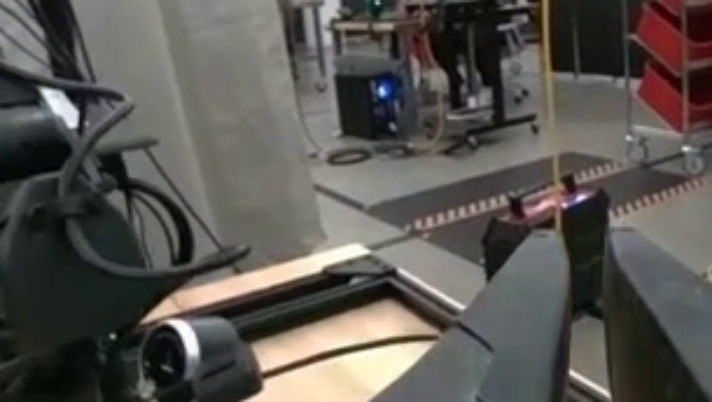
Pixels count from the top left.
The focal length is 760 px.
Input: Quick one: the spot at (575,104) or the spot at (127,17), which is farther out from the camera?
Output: The spot at (575,104) is more distant.
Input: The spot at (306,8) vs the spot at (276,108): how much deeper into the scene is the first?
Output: About 3.07 m further away.
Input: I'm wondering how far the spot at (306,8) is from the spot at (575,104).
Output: Around 2.18 m.
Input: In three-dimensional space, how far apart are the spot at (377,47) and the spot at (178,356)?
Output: Approximately 5.38 m.
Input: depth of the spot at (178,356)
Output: Around 0.59 m.
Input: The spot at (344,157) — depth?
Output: That's 5.31 m.
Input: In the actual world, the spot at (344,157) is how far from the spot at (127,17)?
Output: About 3.14 m.
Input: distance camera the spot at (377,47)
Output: 5.81 m from the camera.
